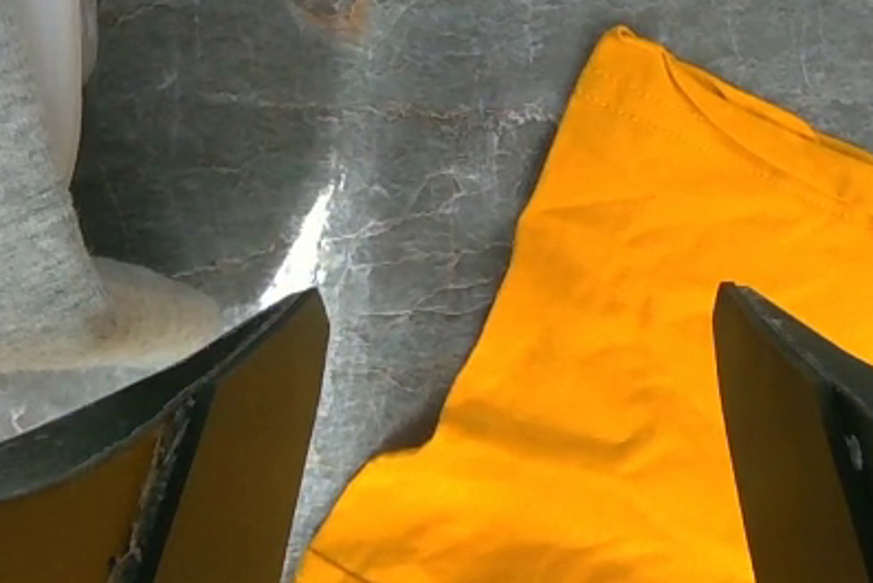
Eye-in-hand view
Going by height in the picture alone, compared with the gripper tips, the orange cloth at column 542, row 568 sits lower.
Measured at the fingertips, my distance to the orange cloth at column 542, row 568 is 11.5 centimeters.
